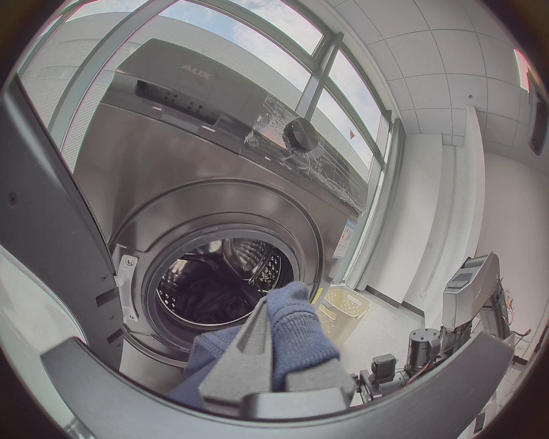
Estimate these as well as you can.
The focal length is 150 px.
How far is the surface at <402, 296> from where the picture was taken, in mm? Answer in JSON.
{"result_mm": 1510}
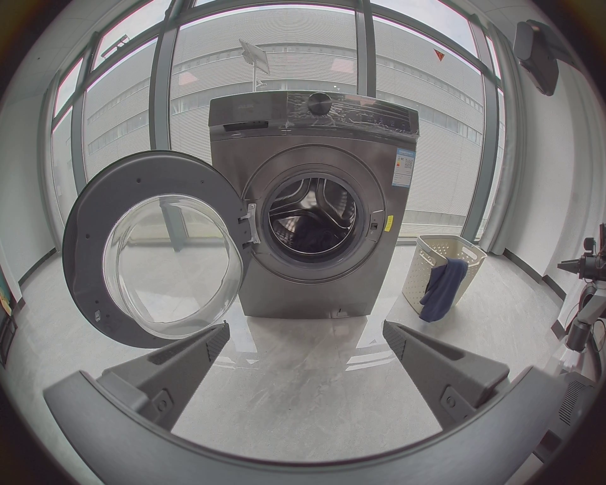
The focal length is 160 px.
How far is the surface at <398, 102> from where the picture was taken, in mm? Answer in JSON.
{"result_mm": 861}
